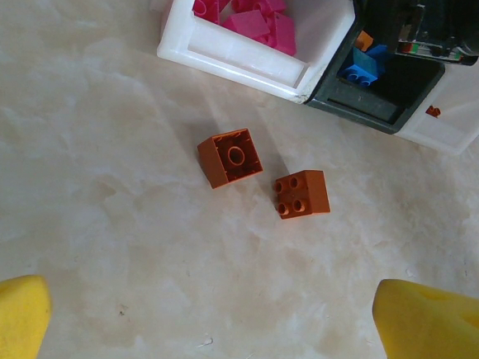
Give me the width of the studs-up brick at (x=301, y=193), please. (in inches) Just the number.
1.5
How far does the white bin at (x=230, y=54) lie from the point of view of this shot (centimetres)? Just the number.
20.9
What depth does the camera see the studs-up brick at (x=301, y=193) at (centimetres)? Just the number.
23.1
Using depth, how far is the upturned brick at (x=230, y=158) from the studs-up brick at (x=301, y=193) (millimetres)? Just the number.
57
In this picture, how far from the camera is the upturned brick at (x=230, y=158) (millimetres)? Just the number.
221
